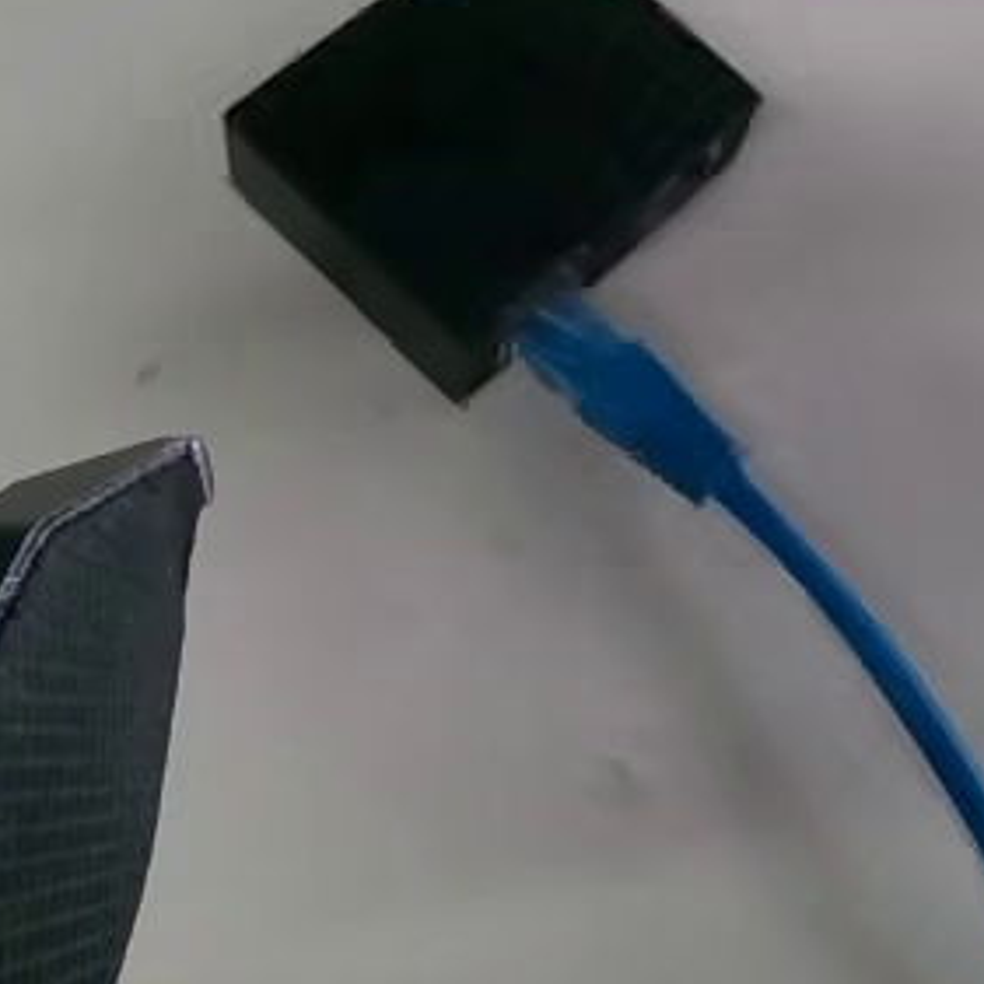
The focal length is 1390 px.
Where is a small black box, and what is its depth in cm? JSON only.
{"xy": [516, 117], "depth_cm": 17.0}
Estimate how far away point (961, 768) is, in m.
0.155
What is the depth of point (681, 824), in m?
0.154
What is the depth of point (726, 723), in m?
0.158
